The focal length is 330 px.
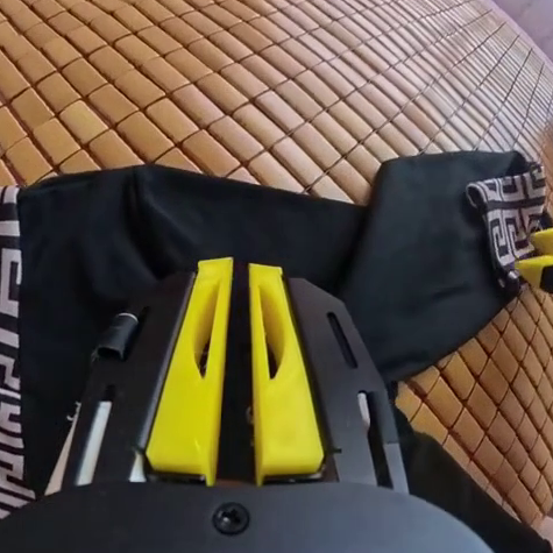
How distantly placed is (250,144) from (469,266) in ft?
0.73

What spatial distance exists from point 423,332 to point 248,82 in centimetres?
26.2

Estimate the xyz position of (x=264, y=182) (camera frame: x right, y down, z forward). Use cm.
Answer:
(-0.8, -7.3, 24.8)

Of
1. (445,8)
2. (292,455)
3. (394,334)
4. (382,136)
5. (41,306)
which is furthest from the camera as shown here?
(445,8)

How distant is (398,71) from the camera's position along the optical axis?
341 mm

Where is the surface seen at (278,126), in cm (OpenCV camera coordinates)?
(0.4, -12.9, 26.7)

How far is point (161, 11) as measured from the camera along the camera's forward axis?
26.3 centimetres

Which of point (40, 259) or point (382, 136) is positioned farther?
point (382, 136)

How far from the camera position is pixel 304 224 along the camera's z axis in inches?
9.35

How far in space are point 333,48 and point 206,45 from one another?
147 mm

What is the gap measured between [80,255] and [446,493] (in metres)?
0.33

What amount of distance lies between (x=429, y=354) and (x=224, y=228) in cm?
18.0

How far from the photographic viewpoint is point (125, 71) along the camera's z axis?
23.6cm

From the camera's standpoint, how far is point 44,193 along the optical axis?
180 mm

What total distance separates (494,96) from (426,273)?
379mm

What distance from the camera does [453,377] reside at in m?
0.25

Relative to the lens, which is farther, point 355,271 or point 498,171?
point 498,171

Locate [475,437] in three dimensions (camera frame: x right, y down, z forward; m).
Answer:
(0.181, 0.144, 0.248)

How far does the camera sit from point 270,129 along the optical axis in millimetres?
263

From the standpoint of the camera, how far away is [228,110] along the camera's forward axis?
256mm

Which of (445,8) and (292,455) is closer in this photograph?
(292,455)

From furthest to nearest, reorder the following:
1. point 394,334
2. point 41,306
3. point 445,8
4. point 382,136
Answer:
point 445,8, point 382,136, point 394,334, point 41,306

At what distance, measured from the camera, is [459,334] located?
25.3 cm
